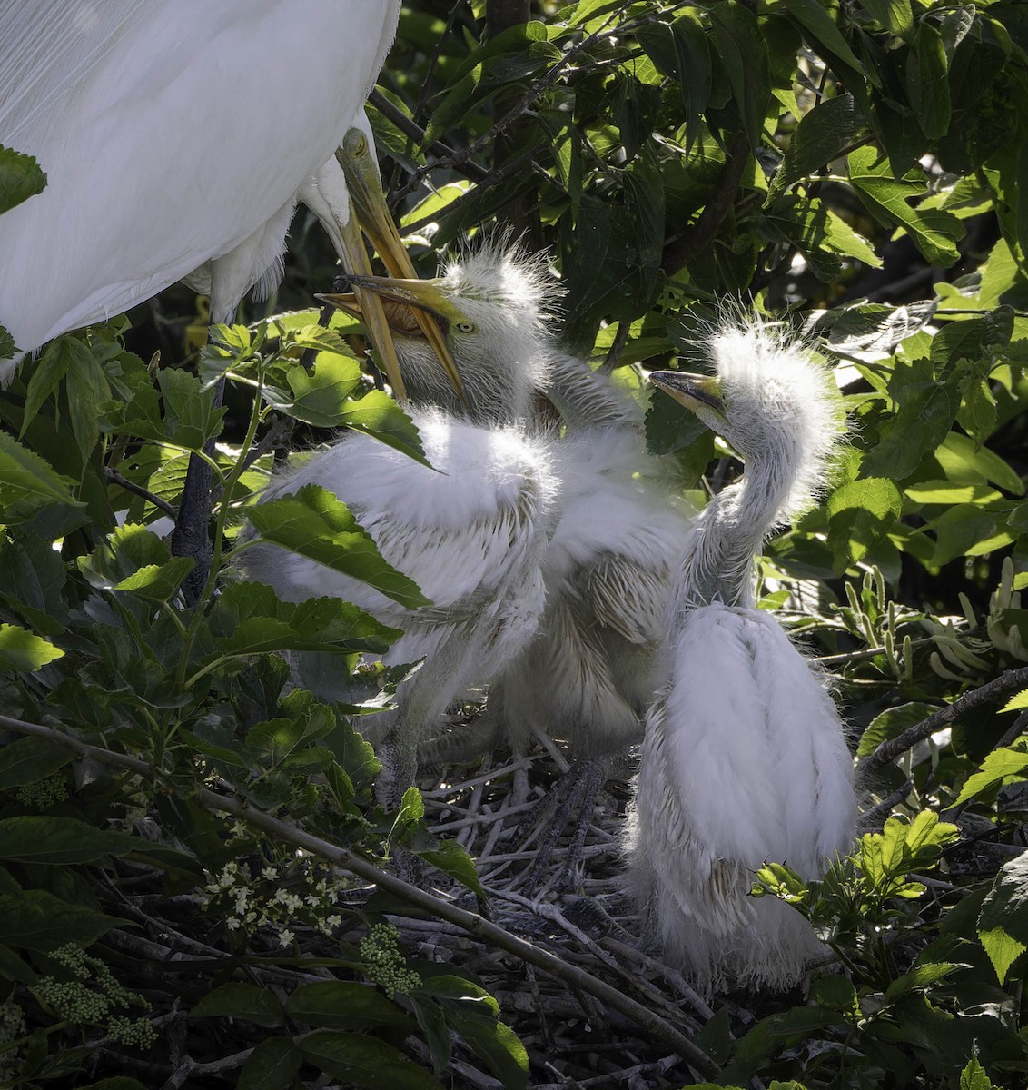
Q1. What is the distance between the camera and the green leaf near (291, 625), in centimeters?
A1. Along the camera's viewing axis, the green leaf near (291, 625) is 86.5 centimeters out.

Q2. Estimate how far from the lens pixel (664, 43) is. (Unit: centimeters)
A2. The distance from the camera to pixel (664, 43) is 114.7 centimeters.

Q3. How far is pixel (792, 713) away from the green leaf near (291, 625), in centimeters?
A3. The actual distance between pixel (792, 713) and the green leaf near (291, 625) is close to 35.8 centimeters.

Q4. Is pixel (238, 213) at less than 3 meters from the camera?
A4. yes

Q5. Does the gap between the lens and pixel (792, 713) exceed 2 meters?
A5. no

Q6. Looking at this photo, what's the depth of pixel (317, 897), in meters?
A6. Pixel (317, 897) sits 0.905 meters from the camera.

